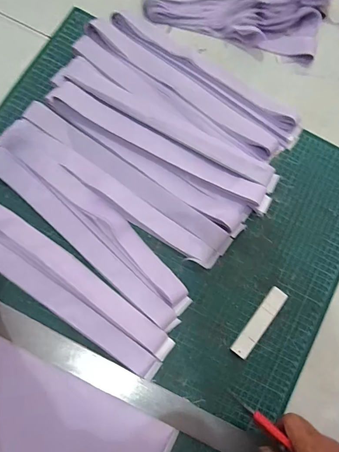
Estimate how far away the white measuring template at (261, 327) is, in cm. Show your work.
Endpoints: (282, 290), (236, 355)
Actual size ≈ 12.1 cm
Size in the image = √((282 − 236)² + (355 − 290)²) = 80 px
Focal length ≈ 320 px
Distance = focal length × actual size ÷ size in the image = 320 × 12.1 ÷ 80 = 48.4 cm
